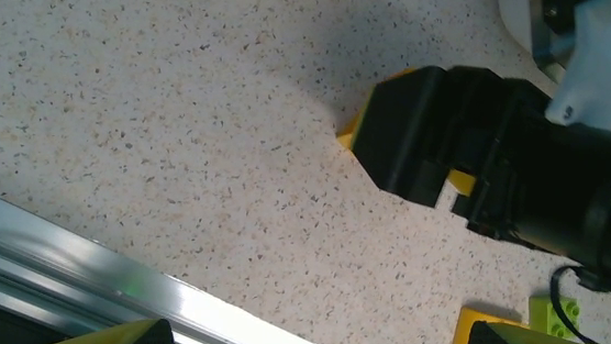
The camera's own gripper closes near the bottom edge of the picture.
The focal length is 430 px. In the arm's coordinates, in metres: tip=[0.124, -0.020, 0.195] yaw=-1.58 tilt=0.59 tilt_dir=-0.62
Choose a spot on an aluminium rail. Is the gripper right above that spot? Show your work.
Aluminium rail: at (129, 286)
Going straight down, the gripper lands at: (215, 241)
Error right in the picture ~ -0.051 m
Error up in the picture ~ -0.025 m
Picture right, in the arm's axes = (cos(yaw), sin(yaw)) = (cos(-1.58), sin(-1.58)) = (-0.009, -1.000)
Picture up, in the arm's axes = (-sin(yaw), cos(yaw)) = (1.000, -0.009)
Move = error right * picture right + error up * picture up = -0.051 * (-0.009, -1.000) + (-0.025) * (1.000, -0.009) = (-0.025, 0.051) m
Target = tip + move = (0.124, -0.020) + (-0.025, 0.051) = (0.099, 0.031) m
Distance to move = sqrt((-0.025)**2 + 0.051**2) = 0.057 m
Lined up (within 0.02 m)? 0.057 >= 0.02, so no
